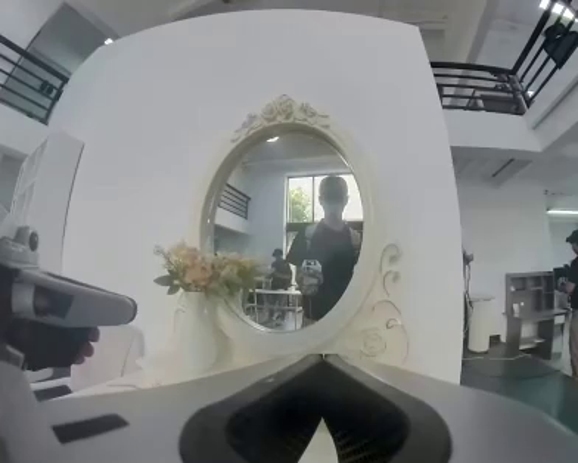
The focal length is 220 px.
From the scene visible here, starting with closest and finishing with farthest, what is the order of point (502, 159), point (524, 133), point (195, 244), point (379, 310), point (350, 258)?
point (379, 310)
point (350, 258)
point (195, 244)
point (524, 133)
point (502, 159)

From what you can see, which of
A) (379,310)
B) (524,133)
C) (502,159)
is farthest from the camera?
(502,159)

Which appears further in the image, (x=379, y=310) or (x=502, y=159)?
(x=502, y=159)

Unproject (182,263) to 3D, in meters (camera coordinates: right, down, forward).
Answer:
(-0.247, 0.070, 0.501)

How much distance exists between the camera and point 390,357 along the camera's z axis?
0.421 metres

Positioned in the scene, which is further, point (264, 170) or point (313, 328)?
point (264, 170)

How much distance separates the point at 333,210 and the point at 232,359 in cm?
49.0

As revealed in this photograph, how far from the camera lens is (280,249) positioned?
628 mm

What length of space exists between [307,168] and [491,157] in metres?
2.522

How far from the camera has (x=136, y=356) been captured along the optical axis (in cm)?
69.5

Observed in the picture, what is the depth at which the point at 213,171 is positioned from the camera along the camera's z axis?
2.215 feet

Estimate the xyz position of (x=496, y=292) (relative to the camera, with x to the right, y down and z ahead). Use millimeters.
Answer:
(2864, 842, 2236)

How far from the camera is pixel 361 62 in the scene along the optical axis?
61.0 centimetres

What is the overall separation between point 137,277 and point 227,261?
0.437 m

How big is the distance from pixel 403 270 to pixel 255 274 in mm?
405

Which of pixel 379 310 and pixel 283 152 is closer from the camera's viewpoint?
pixel 379 310

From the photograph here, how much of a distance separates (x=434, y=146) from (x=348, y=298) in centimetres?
46.5

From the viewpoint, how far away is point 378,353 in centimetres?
42.6

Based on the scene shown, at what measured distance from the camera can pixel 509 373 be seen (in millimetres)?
1430

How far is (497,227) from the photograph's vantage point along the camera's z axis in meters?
2.380

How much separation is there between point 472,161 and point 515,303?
2098mm

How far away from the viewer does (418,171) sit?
0.506 meters

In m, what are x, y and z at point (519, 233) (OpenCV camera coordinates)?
(3.324, -0.021, 2.218)
